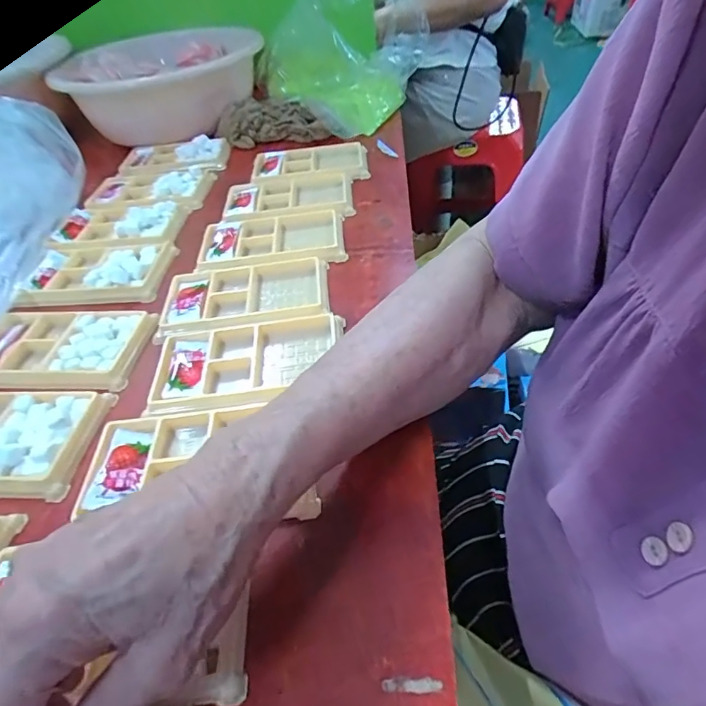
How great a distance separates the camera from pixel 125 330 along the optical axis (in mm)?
380

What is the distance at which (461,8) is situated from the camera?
0.864 m

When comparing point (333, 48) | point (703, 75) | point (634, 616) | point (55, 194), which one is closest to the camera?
point (703, 75)

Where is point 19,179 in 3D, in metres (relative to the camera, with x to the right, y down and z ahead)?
(-0.335, -0.174, 0.489)

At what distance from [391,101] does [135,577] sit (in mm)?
662

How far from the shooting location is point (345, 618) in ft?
0.739

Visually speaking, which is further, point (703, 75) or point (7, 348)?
point (7, 348)

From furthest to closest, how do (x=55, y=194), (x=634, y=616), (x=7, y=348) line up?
(x=55, y=194) → (x=7, y=348) → (x=634, y=616)

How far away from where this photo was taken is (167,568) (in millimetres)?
167

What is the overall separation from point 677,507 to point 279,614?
0.187m

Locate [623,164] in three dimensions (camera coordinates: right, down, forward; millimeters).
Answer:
(113, -79, 204)

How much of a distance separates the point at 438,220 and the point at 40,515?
1.439m

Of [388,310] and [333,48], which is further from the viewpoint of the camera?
[333,48]

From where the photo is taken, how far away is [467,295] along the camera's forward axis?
0.876 ft

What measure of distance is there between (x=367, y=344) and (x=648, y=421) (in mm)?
132

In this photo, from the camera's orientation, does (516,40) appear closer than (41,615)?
No

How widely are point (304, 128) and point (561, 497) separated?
55.3 centimetres

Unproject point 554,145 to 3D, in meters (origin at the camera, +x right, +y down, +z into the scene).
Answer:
(0.100, -0.103, 0.241)

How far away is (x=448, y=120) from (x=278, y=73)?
0.488 metres

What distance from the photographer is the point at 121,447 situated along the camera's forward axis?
297 mm

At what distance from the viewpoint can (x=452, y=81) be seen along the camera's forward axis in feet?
3.343

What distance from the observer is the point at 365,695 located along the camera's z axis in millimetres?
204

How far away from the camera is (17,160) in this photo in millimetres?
484
